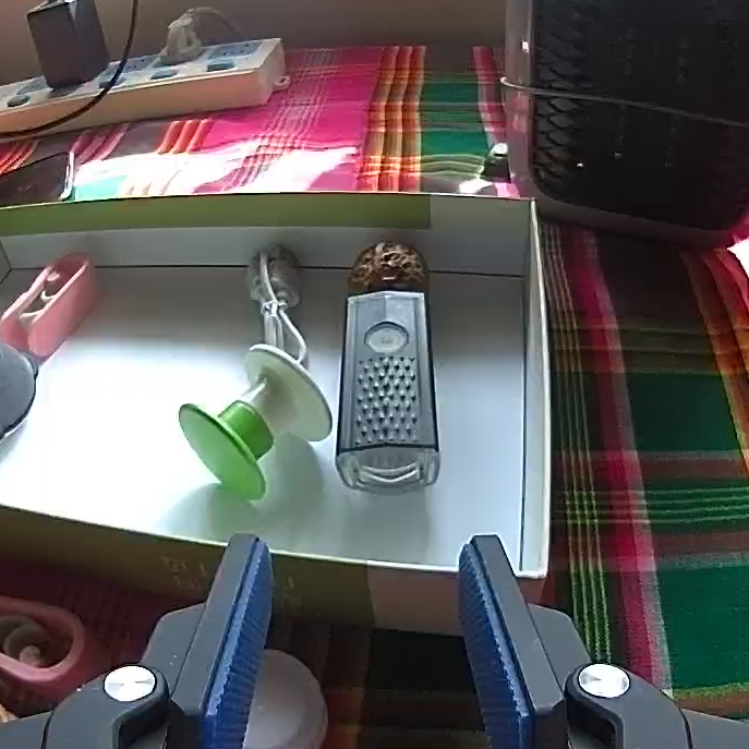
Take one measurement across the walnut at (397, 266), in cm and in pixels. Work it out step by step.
Real size ≈ 2.5 cm
Edge pixels: (351, 269), (425, 265)
Size in the image = √((425 - 351)² + (269 - 265)²) = 74 px
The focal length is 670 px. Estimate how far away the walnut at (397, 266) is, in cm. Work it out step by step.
Depth = focal length × real size / size in the image = 670 × 2.5 / 74 = 22.6 cm
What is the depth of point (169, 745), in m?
0.072
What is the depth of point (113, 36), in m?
0.540
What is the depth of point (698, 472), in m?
0.184
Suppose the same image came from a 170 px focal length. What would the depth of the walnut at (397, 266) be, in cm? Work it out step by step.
Depth = focal length × real size / size in the image = 170 × 2.5 / 74 = 5.7 cm
